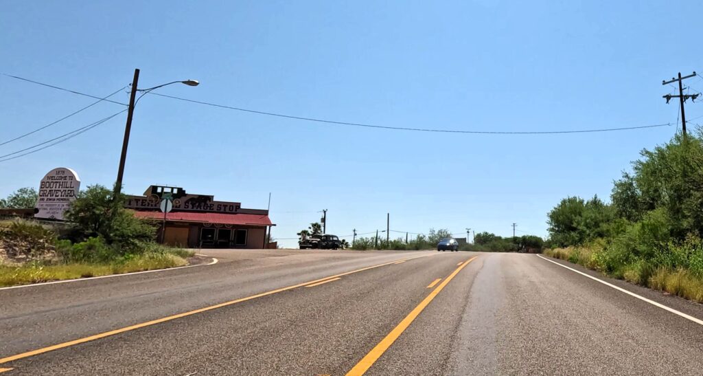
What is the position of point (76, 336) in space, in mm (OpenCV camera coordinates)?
(-3472, 1872, 5129)

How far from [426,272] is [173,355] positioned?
11.3m

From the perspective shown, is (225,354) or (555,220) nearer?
(225,354)

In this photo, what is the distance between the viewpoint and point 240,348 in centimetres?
470

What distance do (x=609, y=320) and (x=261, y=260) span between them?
15910 millimetres

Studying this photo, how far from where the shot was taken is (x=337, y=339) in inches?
203

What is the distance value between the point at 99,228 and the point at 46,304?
35.3ft

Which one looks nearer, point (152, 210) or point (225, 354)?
point (225, 354)

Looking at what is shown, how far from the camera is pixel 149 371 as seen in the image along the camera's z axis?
12.7ft

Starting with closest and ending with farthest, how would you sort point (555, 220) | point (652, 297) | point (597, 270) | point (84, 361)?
point (84, 361)
point (652, 297)
point (597, 270)
point (555, 220)

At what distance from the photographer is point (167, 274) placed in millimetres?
12625

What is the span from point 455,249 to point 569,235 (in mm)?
11721

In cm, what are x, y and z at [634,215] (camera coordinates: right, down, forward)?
(1818, 177, 2614)

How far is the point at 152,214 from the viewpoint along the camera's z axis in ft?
136

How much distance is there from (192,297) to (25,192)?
6629 centimetres

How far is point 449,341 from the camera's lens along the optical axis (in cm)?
514

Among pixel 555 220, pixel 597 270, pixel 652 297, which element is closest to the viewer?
pixel 652 297

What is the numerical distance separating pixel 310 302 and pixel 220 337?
2.83 metres

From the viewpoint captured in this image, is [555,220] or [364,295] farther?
[555,220]

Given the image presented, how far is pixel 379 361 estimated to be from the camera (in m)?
4.30

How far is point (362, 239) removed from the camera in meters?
48.3

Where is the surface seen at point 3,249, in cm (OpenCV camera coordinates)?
(-1141, 200, 1333)

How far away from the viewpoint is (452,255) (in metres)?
28.7
